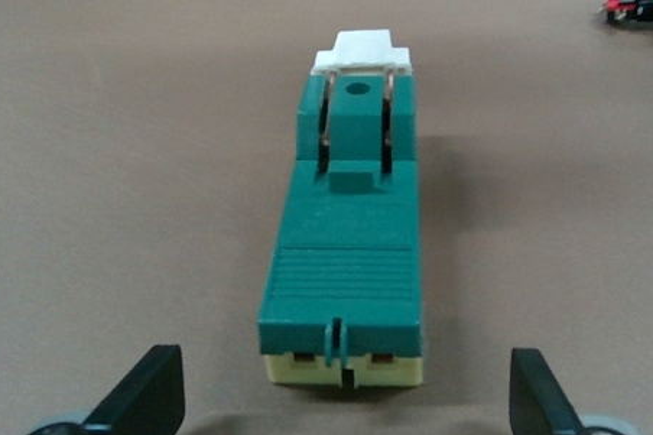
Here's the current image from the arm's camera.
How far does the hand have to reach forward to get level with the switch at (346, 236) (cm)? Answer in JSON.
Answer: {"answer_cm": 0.7}
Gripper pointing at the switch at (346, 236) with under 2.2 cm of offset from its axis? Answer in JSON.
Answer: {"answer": false}
